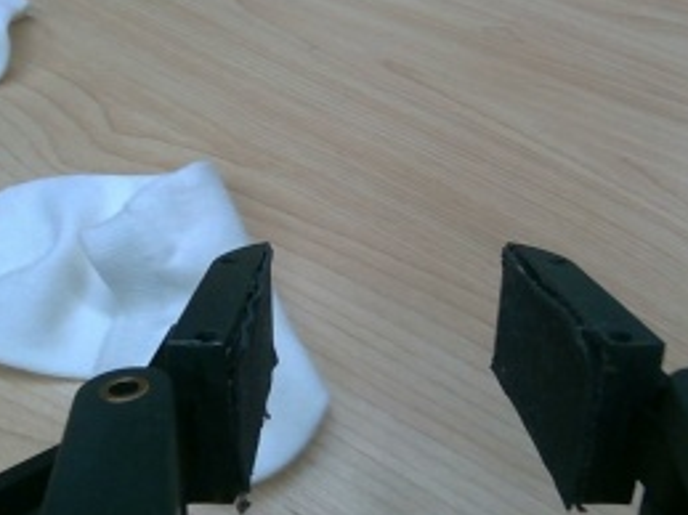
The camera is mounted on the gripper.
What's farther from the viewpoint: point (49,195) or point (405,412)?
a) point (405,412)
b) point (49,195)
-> b) point (49,195)
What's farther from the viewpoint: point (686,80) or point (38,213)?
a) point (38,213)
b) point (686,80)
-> b) point (686,80)
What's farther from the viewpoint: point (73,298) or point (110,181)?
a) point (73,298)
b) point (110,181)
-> b) point (110,181)
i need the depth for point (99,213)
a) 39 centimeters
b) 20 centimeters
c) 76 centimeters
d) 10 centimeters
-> b) 20 centimeters
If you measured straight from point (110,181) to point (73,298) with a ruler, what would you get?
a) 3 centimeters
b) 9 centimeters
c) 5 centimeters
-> c) 5 centimeters
